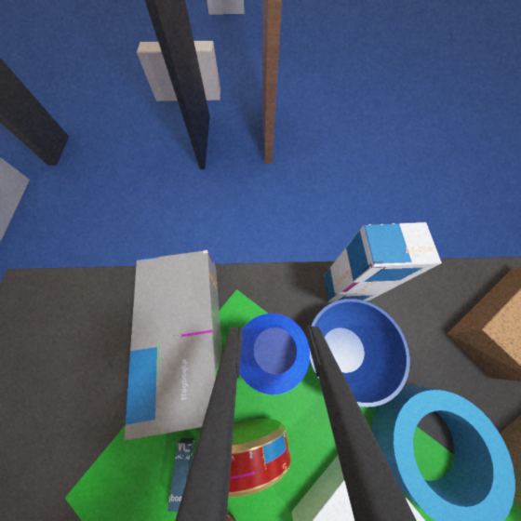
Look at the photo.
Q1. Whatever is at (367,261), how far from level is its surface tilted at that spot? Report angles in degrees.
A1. 90 degrees

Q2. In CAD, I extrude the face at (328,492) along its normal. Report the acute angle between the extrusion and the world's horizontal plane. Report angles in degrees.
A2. 1 degree

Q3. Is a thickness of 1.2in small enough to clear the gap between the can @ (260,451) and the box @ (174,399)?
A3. no

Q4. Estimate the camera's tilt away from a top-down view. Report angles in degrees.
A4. 23 degrees

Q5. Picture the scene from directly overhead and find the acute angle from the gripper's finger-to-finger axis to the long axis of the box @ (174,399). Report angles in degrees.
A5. 83 degrees

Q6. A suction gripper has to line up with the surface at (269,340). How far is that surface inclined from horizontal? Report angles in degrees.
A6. 0 degrees

